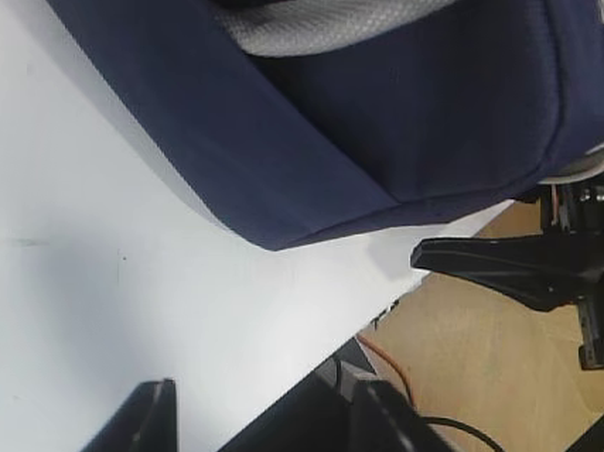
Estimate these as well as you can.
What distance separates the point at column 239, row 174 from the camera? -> Around 27.9 centimetres.
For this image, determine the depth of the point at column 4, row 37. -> Around 29.8 centimetres.
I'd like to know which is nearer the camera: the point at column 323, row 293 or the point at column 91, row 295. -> The point at column 91, row 295.
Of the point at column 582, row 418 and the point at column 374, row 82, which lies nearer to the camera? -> The point at column 374, row 82.
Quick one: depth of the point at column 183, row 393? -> Around 33.3 centimetres.
